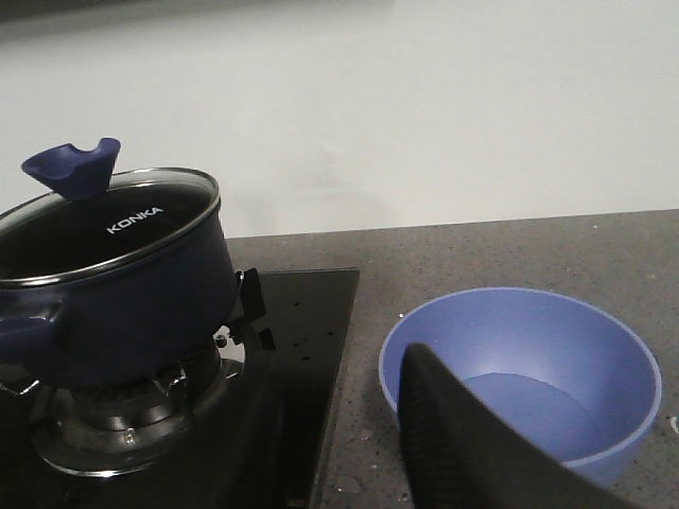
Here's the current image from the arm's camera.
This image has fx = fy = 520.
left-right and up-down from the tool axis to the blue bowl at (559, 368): right by 14.5cm and down by 12.9cm
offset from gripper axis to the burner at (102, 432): left by 16.6cm and down by 18.1cm
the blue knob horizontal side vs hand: left
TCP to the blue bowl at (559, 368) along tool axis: 19.5cm
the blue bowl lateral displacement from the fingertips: right by 14.5cm
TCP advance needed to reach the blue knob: 22.8cm
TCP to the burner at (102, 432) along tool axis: 20.0cm
